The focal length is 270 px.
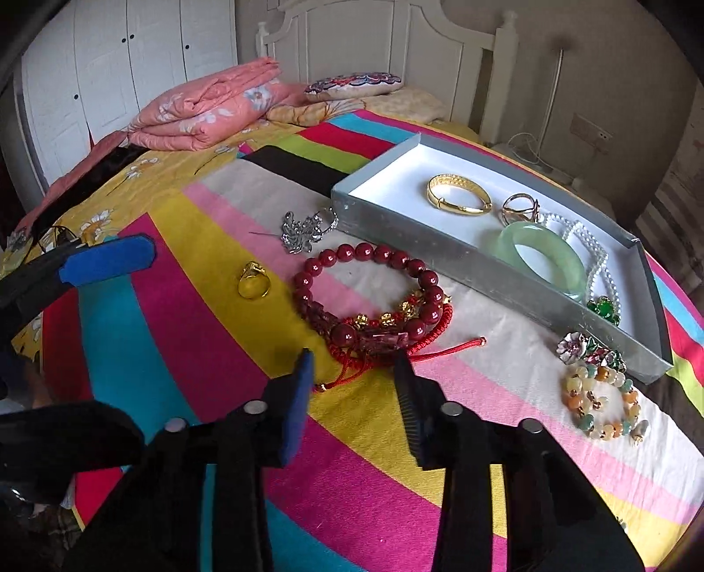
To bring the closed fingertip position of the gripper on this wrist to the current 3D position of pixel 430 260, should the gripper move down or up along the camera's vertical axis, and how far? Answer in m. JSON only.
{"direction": "up", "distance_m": 0.056}

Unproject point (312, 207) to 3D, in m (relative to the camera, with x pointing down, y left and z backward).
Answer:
(-0.069, 0.034, -0.214)

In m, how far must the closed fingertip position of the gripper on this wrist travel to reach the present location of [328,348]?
0.018

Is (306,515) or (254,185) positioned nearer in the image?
(306,515)

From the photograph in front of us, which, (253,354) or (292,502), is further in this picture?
(253,354)

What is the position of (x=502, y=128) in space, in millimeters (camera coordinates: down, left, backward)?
(-628, -578, -794)

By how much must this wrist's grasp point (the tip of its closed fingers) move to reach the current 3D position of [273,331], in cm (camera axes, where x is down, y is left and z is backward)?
(-1.4, 4.5, -1.3)

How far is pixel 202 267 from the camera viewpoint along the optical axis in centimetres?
17.2

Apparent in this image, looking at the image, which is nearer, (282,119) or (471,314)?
(471,314)

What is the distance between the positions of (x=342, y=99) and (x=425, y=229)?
89.2 cm

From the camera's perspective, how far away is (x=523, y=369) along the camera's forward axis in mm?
126

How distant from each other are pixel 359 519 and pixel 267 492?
0.042 m

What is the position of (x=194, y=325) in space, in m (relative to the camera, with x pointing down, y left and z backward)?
(0.021, 0.096, -0.143)

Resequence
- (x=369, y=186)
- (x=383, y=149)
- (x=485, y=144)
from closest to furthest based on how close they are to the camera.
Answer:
(x=369, y=186) → (x=383, y=149) → (x=485, y=144)

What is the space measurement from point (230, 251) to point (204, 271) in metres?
0.024

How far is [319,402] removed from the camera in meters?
0.119

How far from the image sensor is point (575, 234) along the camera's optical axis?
0.203m

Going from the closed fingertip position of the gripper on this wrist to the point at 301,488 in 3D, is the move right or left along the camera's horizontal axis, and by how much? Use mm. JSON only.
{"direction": "left", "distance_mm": 24}

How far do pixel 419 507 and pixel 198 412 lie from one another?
114 mm

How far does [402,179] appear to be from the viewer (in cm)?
23.7

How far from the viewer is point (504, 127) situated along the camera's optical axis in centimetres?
78.5

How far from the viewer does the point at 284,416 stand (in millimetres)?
73

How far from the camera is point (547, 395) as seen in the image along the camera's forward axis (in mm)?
115

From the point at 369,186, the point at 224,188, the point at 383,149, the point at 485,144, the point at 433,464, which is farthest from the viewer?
the point at 485,144

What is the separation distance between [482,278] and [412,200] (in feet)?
0.323

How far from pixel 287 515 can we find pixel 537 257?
23.5cm

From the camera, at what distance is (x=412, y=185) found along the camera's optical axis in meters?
0.232
